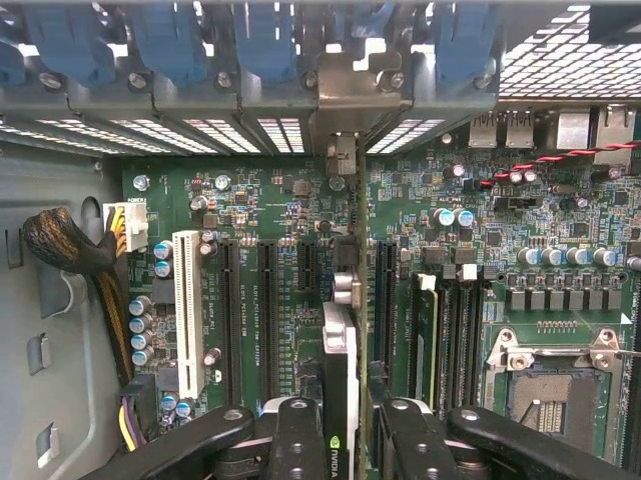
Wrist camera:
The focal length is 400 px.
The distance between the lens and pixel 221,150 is 0.179 m.
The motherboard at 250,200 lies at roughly 0.204 m from the camera.
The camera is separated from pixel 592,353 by 0.209 m.
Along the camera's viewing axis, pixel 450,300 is 0.208 m out.
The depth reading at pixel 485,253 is 0.208 m.
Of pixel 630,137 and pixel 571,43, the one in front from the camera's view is pixel 571,43.
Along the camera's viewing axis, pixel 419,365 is 0.207 m out.
